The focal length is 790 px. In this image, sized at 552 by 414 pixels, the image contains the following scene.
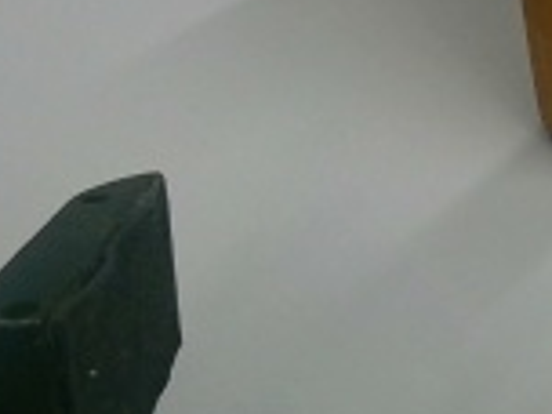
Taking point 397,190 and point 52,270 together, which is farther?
point 397,190

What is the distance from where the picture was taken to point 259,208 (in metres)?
0.191

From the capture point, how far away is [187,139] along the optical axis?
8.14 inches

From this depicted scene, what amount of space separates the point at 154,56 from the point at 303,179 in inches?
2.46

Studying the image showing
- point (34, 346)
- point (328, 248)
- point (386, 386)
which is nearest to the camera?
point (34, 346)

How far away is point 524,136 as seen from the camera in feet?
0.681

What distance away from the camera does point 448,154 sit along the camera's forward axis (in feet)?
0.665

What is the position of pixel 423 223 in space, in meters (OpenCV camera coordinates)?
(0.036, 0.004, 0.187)

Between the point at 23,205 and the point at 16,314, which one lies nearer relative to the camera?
the point at 16,314

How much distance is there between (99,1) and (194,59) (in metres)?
0.039

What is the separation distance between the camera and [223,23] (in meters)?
0.240

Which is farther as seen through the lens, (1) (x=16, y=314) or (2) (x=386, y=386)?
(2) (x=386, y=386)

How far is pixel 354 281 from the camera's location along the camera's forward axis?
17.6cm

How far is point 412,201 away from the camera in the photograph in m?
0.192

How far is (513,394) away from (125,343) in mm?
96

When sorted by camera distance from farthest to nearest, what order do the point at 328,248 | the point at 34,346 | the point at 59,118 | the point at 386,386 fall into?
the point at 59,118
the point at 328,248
the point at 386,386
the point at 34,346

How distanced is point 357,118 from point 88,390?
0.479ft

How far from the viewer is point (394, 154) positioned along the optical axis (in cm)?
20.3

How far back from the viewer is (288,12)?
0.244 m

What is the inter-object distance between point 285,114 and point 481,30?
0.071 metres

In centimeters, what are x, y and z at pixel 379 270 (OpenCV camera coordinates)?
(2.4, 1.5, 17.8)

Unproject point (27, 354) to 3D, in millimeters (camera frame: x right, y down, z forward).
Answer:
(-22, 13, 73)

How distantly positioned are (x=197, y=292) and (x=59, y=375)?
0.101m
